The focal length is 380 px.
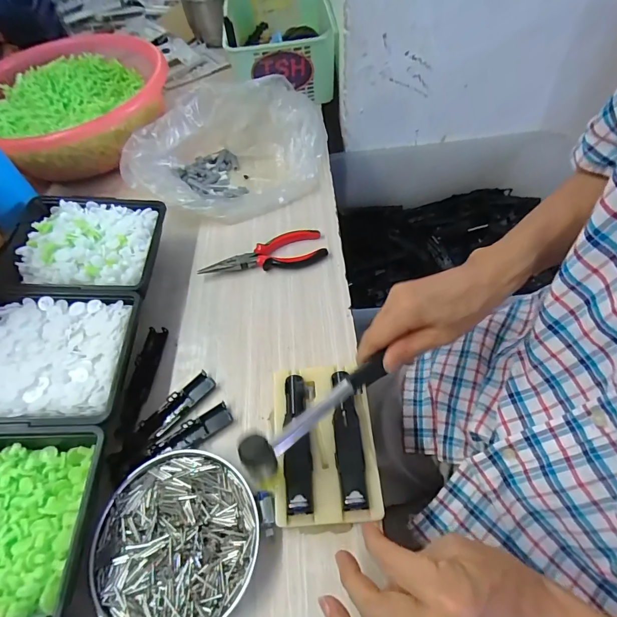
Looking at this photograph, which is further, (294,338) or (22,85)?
(22,85)

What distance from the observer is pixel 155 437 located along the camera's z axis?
1.215ft

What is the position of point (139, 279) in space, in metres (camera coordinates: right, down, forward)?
(-0.191, -0.033, 0.429)

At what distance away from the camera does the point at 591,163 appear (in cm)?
33.0

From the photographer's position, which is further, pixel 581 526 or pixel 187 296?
pixel 187 296

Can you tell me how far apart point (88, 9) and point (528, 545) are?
1421mm

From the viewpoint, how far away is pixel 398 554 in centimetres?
25.3

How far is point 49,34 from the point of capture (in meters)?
0.944

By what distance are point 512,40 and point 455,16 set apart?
0.309 ft

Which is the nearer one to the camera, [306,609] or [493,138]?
[306,609]

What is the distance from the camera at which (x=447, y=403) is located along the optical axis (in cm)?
42.1

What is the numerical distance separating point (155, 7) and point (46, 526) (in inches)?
47.62

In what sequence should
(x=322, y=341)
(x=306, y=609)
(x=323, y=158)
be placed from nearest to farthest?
1. (x=306, y=609)
2. (x=322, y=341)
3. (x=323, y=158)

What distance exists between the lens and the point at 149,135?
525 mm

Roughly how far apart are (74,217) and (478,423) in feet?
1.664

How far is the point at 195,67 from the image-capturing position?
2.625 ft

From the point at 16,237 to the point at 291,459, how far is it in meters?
0.404

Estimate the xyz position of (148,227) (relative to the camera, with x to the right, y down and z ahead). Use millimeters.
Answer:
(-196, -99, 464)

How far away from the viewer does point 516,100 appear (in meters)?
0.645

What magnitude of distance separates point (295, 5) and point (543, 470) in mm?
920

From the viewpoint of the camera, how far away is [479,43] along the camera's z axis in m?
0.574

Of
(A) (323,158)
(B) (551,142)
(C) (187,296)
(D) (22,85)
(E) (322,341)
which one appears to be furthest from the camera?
(B) (551,142)

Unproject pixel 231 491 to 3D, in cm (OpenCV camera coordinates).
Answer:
(-6.8, 16.0, 33.2)
